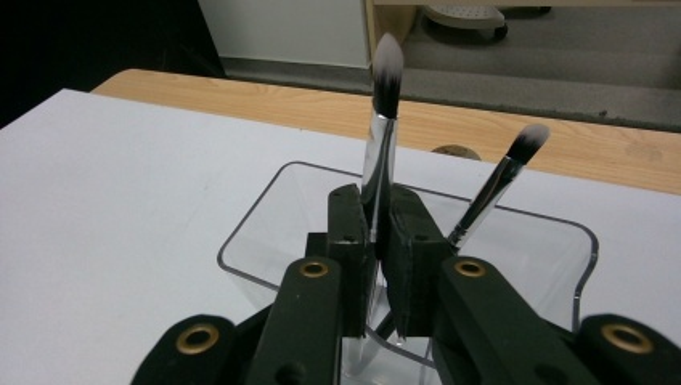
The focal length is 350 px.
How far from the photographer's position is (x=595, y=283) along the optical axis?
205mm

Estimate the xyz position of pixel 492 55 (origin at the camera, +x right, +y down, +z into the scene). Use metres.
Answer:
(0.679, -0.610, 1.544)

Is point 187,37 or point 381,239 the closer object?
point 381,239

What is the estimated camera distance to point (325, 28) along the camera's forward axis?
1.413 metres

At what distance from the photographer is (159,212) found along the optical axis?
0.304 meters

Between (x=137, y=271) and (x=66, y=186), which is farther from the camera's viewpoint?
(x=66, y=186)

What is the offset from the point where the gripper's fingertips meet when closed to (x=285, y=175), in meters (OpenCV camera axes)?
(-0.034, -0.014, 0.051)

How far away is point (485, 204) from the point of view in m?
0.128

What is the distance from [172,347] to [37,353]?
0.263 meters

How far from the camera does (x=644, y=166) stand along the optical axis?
0.923ft

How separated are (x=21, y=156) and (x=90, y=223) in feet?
0.606

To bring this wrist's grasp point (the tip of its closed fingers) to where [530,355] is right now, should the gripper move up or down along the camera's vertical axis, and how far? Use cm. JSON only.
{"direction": "down", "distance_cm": 1.6}

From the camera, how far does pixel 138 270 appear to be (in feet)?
0.868

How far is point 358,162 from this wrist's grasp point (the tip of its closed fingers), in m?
0.198

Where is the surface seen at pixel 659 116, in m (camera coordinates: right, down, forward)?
(1.073, -0.255, 1.164)

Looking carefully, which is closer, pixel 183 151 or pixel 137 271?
pixel 137 271

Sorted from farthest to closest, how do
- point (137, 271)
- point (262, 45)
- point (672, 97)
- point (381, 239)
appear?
point (262, 45)
point (672, 97)
point (137, 271)
point (381, 239)

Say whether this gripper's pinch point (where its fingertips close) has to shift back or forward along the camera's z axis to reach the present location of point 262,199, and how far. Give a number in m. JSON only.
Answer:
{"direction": "forward", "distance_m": 0.041}

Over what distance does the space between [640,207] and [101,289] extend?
0.385m

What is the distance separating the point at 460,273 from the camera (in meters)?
0.068

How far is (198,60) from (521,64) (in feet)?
4.425

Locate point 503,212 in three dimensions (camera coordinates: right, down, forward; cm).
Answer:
(6.4, 0.8, 13.5)

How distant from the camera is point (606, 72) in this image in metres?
1.349

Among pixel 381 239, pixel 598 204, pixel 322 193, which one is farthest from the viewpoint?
pixel 598 204

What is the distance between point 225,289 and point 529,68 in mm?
1594

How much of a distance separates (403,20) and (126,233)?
1.705 meters

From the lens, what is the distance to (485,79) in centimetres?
143.5
